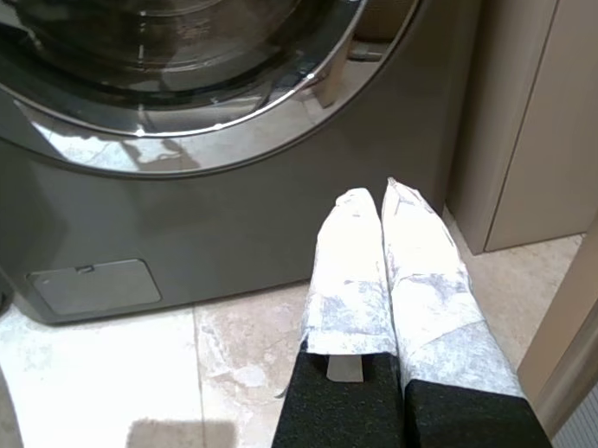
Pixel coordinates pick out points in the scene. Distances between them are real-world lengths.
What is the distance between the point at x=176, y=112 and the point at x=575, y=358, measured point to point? 0.465 metres.
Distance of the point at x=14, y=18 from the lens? 0.526 metres.
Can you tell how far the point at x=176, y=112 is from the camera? 0.613 metres.
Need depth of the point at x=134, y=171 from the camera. 0.652 metres.
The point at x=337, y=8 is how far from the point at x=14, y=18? 0.304 metres.
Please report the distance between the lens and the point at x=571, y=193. 0.828 metres.
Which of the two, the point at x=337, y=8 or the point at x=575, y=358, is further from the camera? The point at x=337, y=8.
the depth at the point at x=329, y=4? 0.566 metres.
